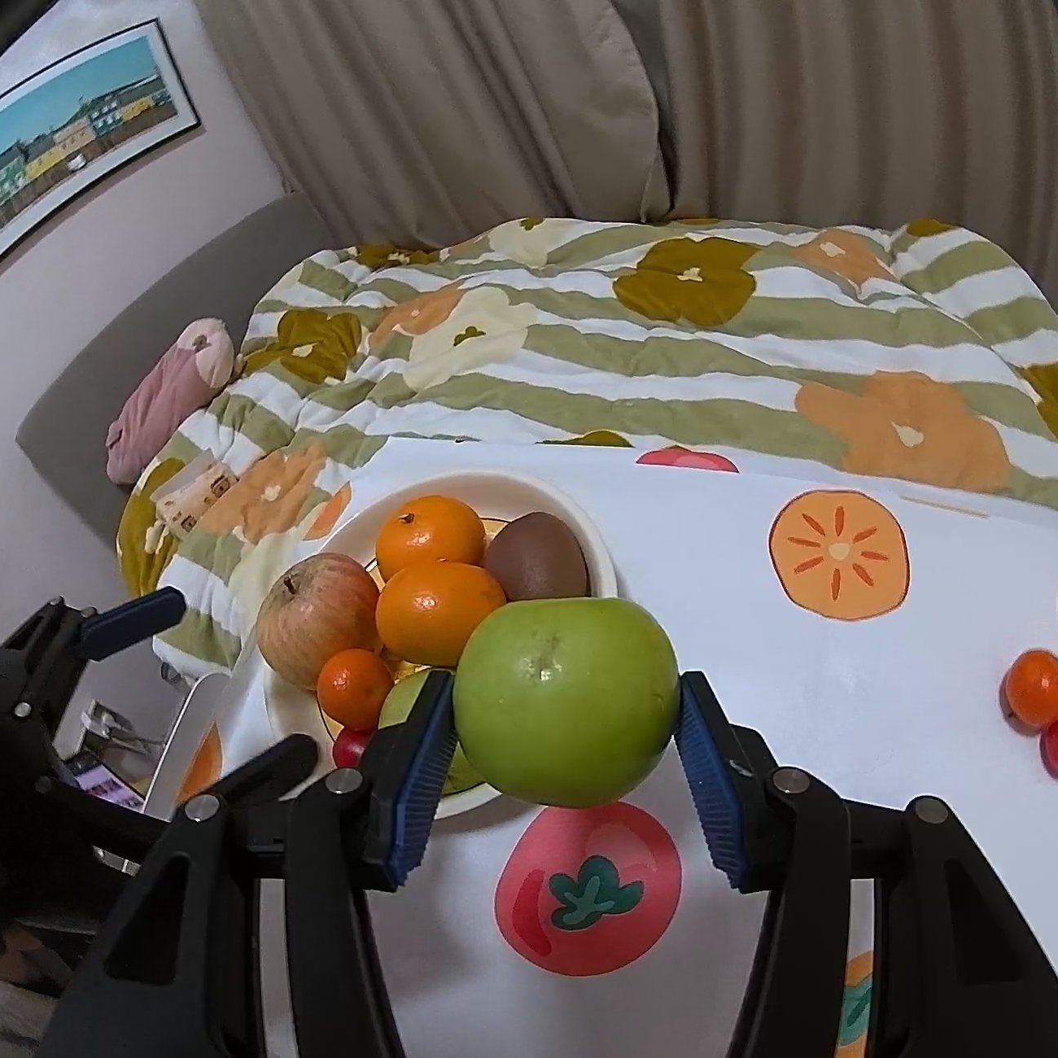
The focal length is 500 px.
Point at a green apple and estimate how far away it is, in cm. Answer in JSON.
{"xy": [567, 688], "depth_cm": 9.6}
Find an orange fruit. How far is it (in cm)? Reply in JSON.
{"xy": [431, 608], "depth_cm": 19.7}
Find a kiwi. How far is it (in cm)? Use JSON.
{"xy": [535, 556], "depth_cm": 23.2}
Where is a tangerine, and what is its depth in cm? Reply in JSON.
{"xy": [355, 681], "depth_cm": 20.2}
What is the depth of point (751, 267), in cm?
65.9
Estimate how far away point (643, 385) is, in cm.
65.0
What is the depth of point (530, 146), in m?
0.913
